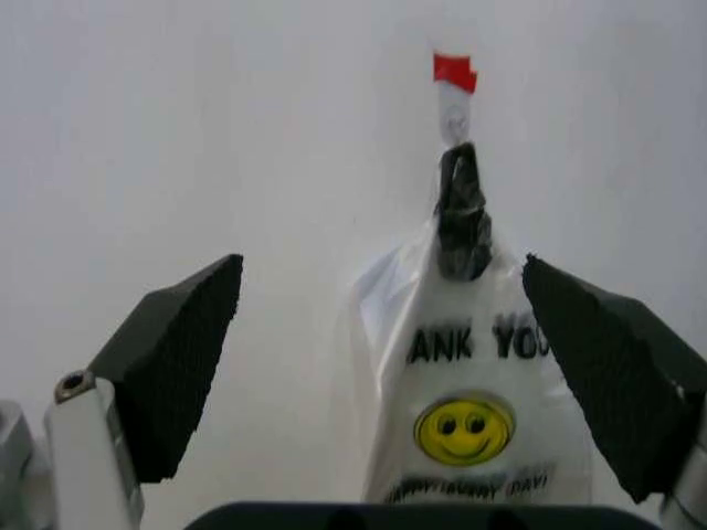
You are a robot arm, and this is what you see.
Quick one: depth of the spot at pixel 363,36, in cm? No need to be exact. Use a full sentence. In camera coordinates, the spot at pixel 363,36 has a depth of 40 cm.
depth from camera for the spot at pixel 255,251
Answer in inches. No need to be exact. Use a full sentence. The spot at pixel 255,251 has a depth from the camera of 15 in.
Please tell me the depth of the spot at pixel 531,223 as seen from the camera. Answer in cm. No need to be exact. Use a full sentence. The spot at pixel 531,223 has a depth from the camera of 48 cm.
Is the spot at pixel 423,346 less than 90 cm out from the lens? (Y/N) Y.
